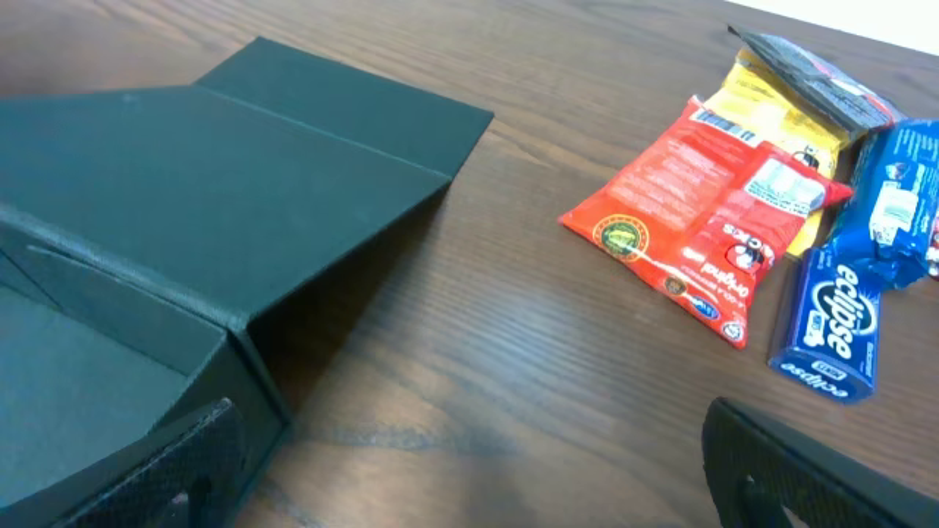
Q1. Suppose the planner mirrors the frame horizontally. Which side, right or left, holds the blue packet located at (826,357)?
A: left
B: right
A1. A

Q2. Right or left: which direction should I push the blue packet located at (826,357) to widen its gap from the photo's centre line?
A: right
B: left
A2. A

Q3. Moving the yellow packet located at (754,100) the least distance sideways to touch a side border, which border, left or right, would it touch?
A: left
B: right
A3. B

Q4. With a dark bar growing down from the image's top, would the yellow packet located at (754,100) stay uncovered longer than the blue packet located at (826,357)?
A: yes
B: no
A4. B

Q5. Say the yellow packet located at (754,100) is blown rightward. Does it drift toward the edge or the middle of the image?
A: the edge
B: the middle
A5. A

